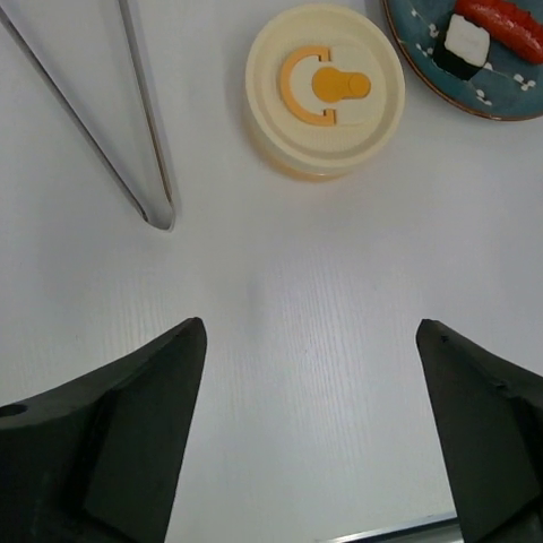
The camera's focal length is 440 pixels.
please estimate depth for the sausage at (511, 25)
0.369 m
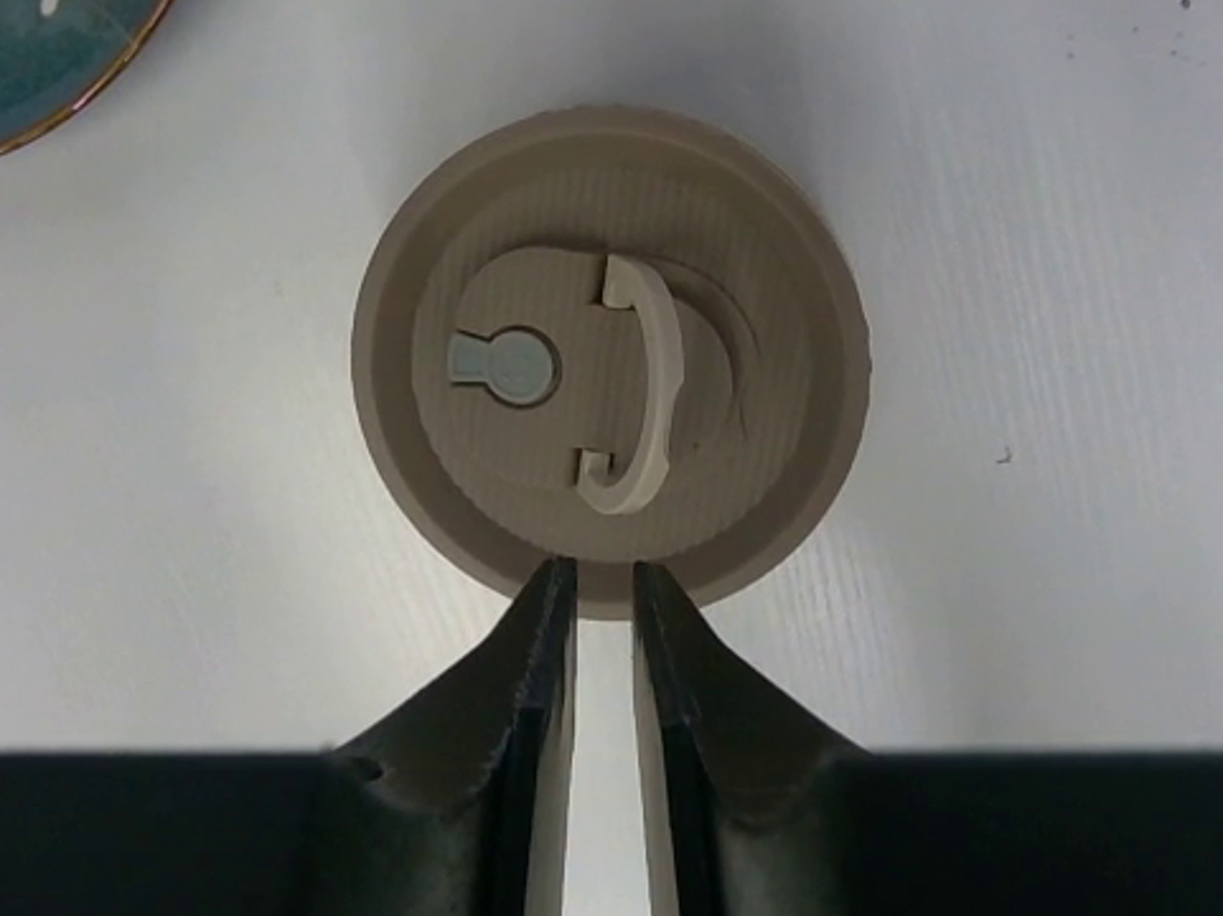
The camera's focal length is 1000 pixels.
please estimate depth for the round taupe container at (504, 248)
0.217 m
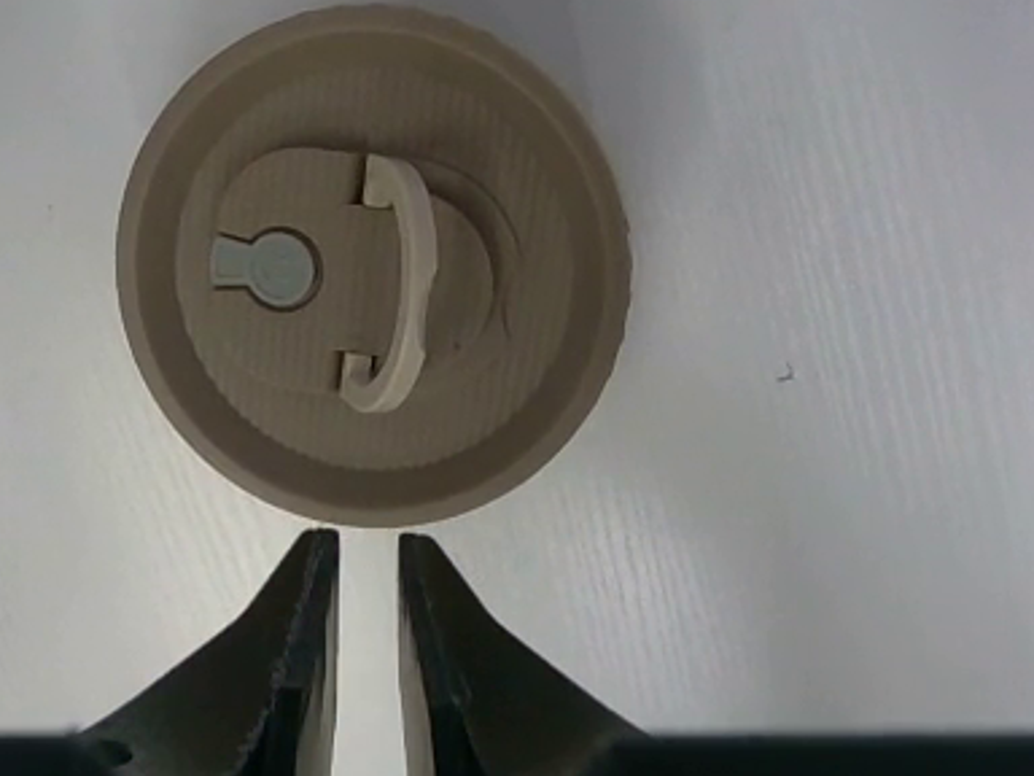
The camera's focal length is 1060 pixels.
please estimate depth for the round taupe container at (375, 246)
0.229 m
